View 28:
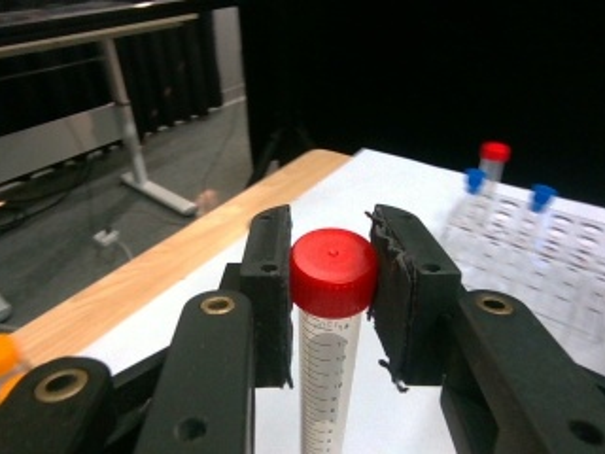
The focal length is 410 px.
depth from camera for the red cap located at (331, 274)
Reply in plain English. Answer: I'd say 84 millimetres.
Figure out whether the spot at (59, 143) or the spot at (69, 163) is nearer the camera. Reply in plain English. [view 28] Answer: Should be the spot at (59, 143).
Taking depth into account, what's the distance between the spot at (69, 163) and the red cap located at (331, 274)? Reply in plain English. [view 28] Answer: Looks like 2325 millimetres.
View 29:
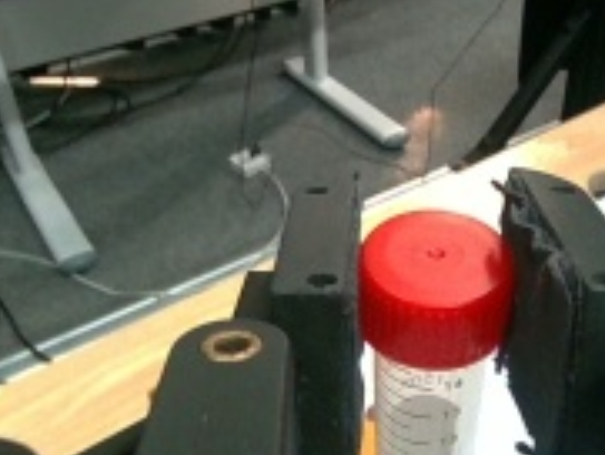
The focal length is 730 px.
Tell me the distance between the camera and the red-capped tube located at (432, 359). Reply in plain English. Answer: I'd estimate 86 millimetres.
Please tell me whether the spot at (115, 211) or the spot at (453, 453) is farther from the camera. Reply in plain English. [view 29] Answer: the spot at (115, 211)
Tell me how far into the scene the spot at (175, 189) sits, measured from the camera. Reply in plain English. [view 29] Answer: Depth: 1585 millimetres.
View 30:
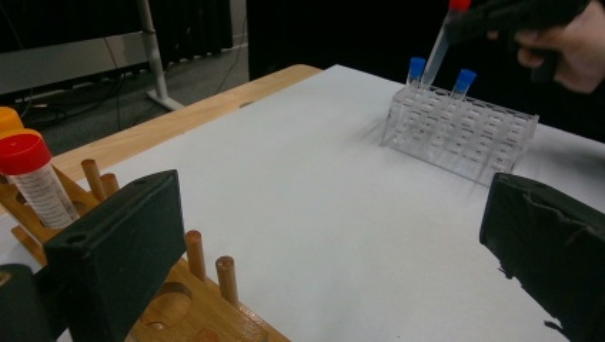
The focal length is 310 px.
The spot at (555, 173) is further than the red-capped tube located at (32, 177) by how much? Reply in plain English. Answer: The spot at (555, 173) sits 254 millimetres further back.
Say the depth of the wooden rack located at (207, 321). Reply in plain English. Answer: Around 133 millimetres.
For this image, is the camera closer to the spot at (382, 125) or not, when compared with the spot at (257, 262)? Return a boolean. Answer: false
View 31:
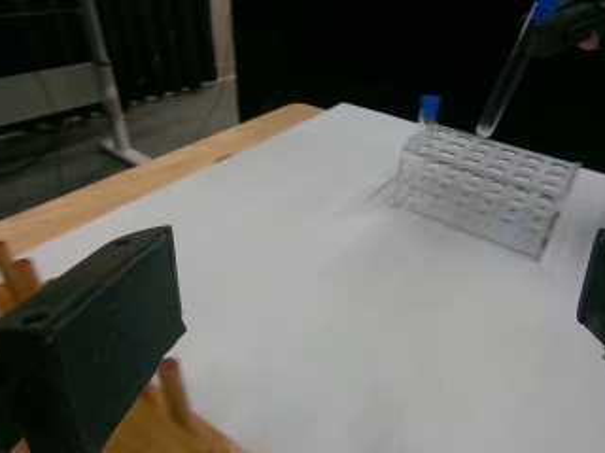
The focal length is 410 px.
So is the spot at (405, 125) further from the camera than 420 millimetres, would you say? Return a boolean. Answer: true
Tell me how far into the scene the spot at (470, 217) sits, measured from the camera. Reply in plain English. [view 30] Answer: I'd say 323 millimetres.
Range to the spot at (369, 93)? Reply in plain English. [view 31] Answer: I'd say 1271 millimetres.
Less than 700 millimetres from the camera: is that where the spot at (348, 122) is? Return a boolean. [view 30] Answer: true
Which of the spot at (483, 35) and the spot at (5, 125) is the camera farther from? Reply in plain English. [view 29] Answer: I think the spot at (483, 35).
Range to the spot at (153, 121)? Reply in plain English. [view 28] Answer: It's about 2301 millimetres away.
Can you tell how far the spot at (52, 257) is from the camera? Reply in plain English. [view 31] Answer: I'd say 356 millimetres.
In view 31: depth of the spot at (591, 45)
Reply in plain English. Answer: It's 278 millimetres away.
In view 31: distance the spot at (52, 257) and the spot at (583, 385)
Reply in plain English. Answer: approx 414 millimetres
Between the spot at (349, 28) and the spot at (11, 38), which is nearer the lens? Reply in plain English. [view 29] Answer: It's the spot at (11, 38).
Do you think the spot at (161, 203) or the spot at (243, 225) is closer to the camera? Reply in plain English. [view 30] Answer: The spot at (161, 203).
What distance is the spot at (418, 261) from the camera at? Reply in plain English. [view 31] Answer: Somewhere near 360 millimetres.
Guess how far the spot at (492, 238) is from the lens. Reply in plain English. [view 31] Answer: Approximately 384 millimetres.
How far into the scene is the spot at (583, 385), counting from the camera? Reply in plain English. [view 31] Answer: Depth: 257 millimetres.
